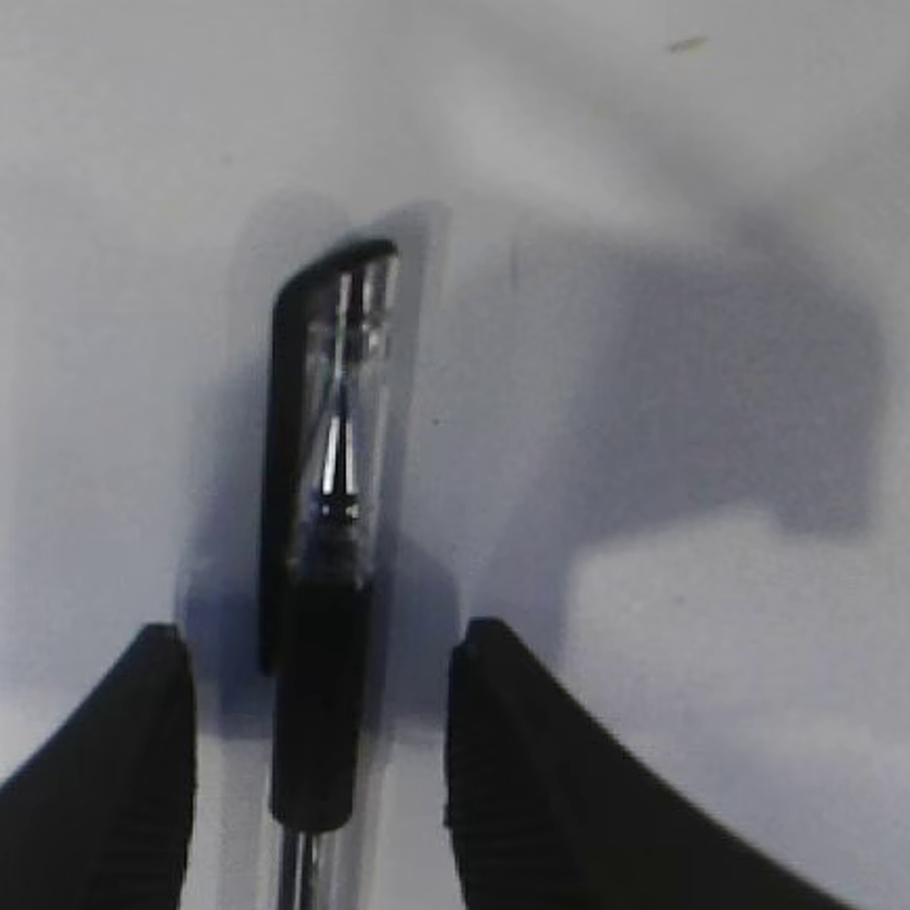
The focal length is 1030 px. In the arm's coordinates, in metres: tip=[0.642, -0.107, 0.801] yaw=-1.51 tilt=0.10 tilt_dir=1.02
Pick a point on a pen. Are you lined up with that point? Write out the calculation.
Pen: at (330, 581)
Where the gripper would land: (312, 651)
Gap right in the image ~ 0.003 m
Gap up in the image ~ 0.011 m
Image right, in the arm's axes = (cos(yaw), sin(yaw)) = (cos(-1.51), sin(-1.51)) = (0.061, -0.998)
Image up, in the arm's axes = (-sin(yaw), cos(yaw)) = (0.998, 0.061)
Move = gap right * image right + gap up * image up = 0.003 * (0.061, -0.998) + 0.011 * (0.998, 0.061) = (0.011, -0.002) m
Goal = tip + move = (0.642, -0.107) + (0.011, -0.002) = (0.653, -0.109) m
Distance to move = sqrt(0.011**2 + (-0.002)**2) = 0.011 m
Lined up (within 0.02 m)? 0.011 < 0.02, so yes
